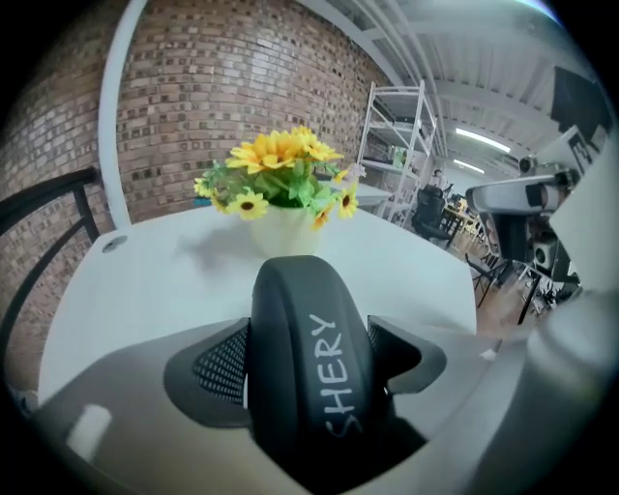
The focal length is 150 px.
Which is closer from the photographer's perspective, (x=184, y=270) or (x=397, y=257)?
(x=184, y=270)

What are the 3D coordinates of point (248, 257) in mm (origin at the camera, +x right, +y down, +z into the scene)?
(-90, 17, 204)

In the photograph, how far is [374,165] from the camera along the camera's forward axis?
4.718 ft

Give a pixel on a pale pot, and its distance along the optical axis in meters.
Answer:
(280, 234), 0.193 meters

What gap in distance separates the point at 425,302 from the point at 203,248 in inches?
13.65

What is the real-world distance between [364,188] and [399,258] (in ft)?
4.03

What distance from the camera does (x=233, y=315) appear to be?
0.425ft

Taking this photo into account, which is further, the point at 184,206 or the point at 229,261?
the point at 184,206

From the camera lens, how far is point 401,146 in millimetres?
1625

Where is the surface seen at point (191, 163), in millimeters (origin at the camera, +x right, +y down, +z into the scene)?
(-688, -482, 646)

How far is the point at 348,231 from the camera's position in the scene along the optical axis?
330mm

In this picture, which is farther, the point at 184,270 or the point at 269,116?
the point at 269,116

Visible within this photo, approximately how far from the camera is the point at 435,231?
5.425ft

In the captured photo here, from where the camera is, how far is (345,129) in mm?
1235

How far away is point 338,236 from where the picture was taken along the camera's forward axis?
0.993 ft

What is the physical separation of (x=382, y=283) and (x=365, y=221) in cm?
24.7

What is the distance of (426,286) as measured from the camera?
7.99 inches

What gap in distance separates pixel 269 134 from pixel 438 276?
1172 mm
